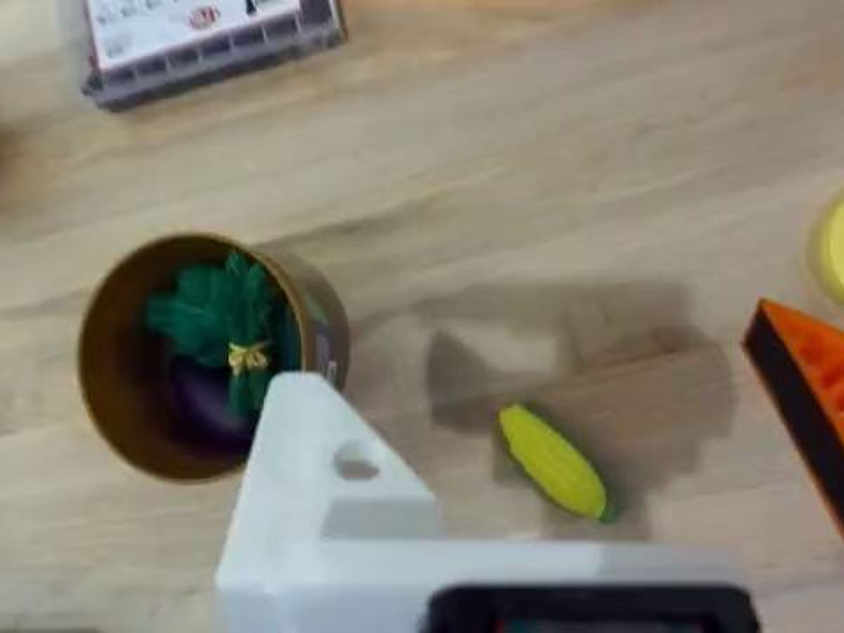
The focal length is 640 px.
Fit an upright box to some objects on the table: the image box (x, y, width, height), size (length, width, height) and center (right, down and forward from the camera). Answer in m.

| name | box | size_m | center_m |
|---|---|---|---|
| yellow toy corn | [499, 403, 118, 119] | [0.093, 0.032, 0.030] | [0.083, 0.093, 0.399] |
| brown cup | [77, 234, 273, 250] | [0.157, 0.133, 0.084] | [-0.130, 0.022, 0.418] |

